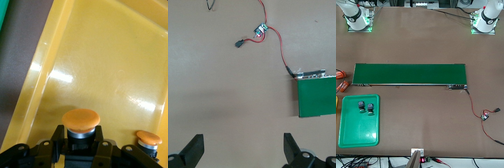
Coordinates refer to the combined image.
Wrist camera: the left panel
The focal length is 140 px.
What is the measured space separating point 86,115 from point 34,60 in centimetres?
8.7

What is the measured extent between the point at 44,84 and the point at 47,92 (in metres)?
0.012

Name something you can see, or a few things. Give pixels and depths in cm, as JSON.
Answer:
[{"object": "yellow-orange button", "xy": [81, 120], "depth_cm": 14.0}, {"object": "yellow tray", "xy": [116, 63], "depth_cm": 22.2}]

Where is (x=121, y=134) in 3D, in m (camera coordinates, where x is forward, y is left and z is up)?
(0.225, -0.063, -0.085)

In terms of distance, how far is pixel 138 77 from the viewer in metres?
0.235

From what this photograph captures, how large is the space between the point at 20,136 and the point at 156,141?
19.9cm

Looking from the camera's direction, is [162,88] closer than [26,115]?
No

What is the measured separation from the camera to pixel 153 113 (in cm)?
24.6

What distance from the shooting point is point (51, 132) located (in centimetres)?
19.0

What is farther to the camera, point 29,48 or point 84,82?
point 84,82

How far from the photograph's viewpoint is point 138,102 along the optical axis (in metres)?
0.235

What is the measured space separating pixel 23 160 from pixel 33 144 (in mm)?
84

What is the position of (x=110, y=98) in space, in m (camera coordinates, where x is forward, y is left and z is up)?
(0.218, -0.042, -0.024)

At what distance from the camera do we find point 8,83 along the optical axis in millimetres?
175

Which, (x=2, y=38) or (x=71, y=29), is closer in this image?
(x=2, y=38)

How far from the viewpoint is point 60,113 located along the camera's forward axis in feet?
0.635

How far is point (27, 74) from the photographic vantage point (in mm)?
156

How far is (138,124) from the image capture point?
236 millimetres
